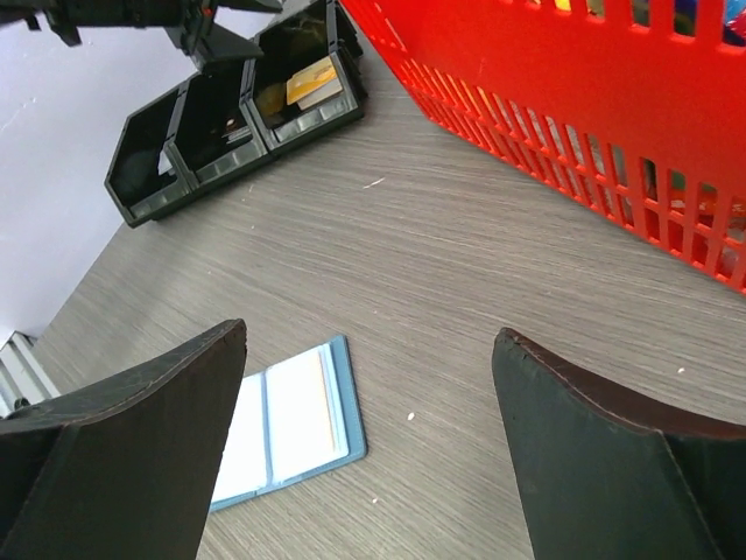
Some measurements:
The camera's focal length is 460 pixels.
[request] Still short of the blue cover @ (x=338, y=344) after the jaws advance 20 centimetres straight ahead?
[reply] No
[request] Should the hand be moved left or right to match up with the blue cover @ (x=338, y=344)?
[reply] Left
